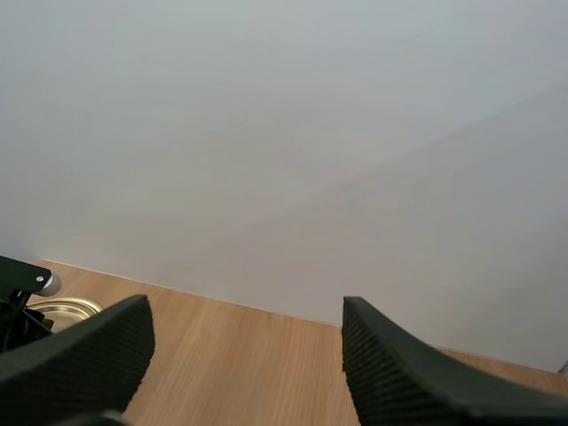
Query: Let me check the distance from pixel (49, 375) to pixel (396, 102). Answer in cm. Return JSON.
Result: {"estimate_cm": 44.0}
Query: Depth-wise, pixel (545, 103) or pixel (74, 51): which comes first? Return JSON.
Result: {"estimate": "pixel (545, 103)"}
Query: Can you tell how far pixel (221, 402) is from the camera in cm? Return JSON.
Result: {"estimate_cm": 52.9}
